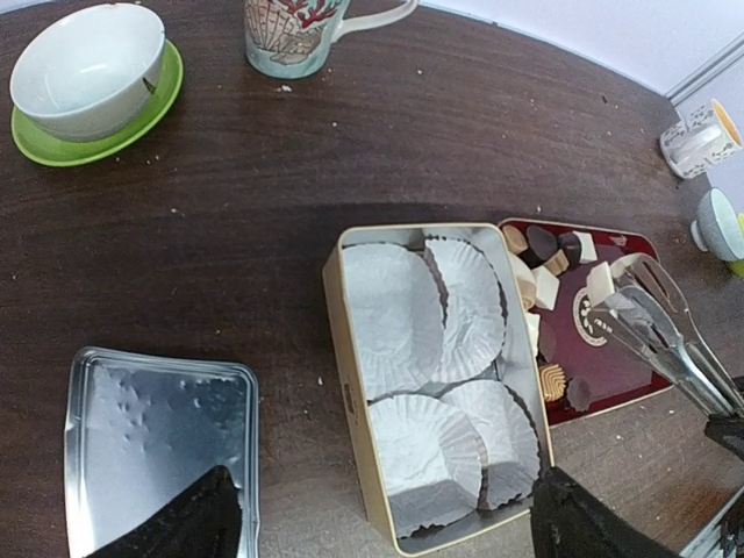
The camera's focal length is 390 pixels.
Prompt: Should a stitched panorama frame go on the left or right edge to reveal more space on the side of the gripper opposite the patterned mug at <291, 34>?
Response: right

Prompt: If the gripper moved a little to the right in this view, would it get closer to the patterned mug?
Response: no

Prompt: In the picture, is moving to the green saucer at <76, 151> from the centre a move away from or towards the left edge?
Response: towards

